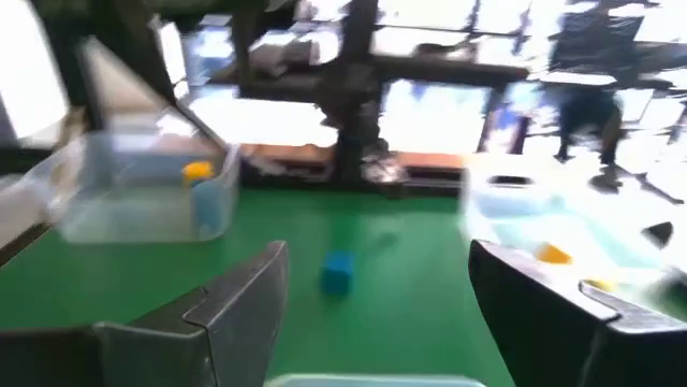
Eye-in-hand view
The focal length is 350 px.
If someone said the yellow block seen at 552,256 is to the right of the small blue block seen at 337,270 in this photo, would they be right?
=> yes
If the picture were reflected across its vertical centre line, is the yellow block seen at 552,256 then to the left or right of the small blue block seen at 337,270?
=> left
